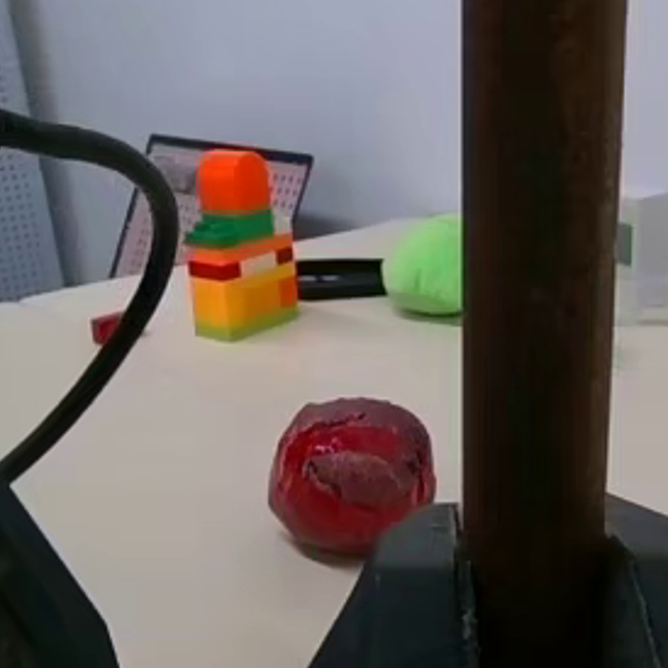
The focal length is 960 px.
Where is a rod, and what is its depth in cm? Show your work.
Pixel: (547, 225)
Edge pixels: (464, 443), (608, 443)
Span in pixels = 608 - 464 = 144 px
Physical span ≈ 1.2 cm
Distance = focal length × physical span / span in pixels = 960 × 1.2 / 144 = 8.0 cm
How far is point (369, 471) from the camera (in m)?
0.330
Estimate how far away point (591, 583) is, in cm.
8.1
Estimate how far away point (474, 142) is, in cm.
7.4
